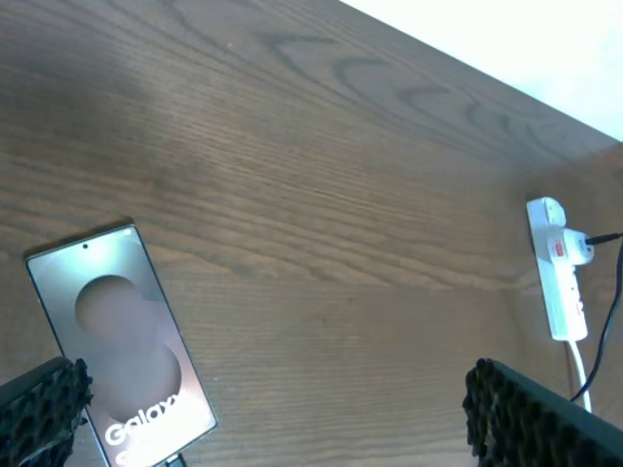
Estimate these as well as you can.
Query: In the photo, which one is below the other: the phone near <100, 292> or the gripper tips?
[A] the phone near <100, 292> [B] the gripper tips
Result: [B]
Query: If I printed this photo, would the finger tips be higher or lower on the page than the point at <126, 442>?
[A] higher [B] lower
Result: [A]
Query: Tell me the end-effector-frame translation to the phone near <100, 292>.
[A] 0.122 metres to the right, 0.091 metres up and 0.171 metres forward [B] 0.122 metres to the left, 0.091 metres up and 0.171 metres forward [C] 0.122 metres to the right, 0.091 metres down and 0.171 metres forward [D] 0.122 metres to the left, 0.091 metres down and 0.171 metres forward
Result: [D]
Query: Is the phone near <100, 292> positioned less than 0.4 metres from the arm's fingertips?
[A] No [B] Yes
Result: [B]
